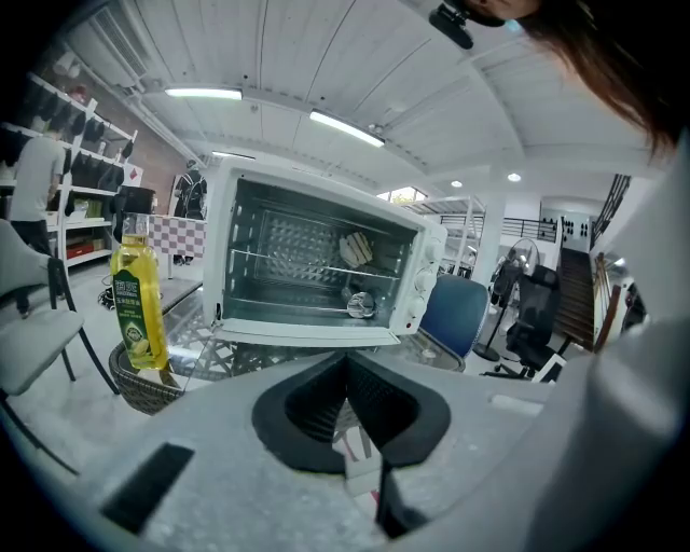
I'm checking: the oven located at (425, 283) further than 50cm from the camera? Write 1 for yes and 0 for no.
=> 0
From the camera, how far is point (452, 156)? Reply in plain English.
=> I'd say 234.6cm.
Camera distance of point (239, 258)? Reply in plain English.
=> Around 27.8cm.
